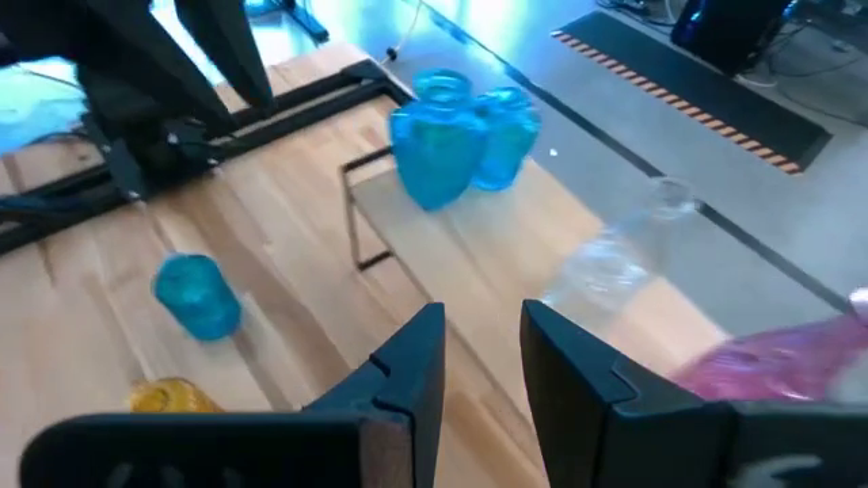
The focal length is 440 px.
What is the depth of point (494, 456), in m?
0.446
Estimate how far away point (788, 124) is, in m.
2.230
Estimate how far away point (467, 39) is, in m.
2.509
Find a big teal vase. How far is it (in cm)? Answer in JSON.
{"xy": [436, 126], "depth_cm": 36.0}
